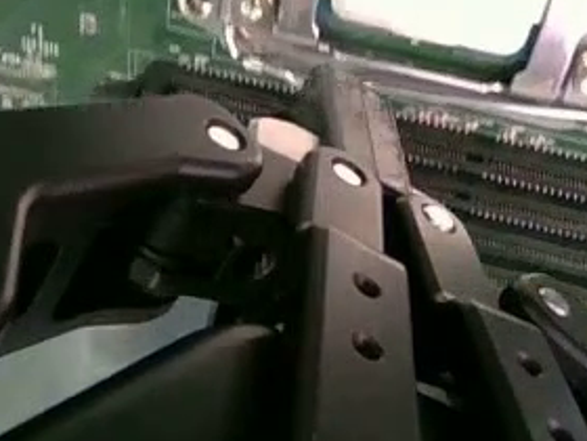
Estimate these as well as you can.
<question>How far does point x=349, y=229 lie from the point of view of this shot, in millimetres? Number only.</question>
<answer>108</answer>
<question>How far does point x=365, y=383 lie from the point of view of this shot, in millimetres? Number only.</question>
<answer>81</answer>
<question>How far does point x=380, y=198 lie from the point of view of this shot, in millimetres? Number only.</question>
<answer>122</answer>
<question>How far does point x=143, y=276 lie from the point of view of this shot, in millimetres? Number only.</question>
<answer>112</answer>
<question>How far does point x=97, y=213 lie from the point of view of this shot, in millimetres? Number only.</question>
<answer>98</answer>
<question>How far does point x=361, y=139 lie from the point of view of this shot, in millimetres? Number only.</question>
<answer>140</answer>
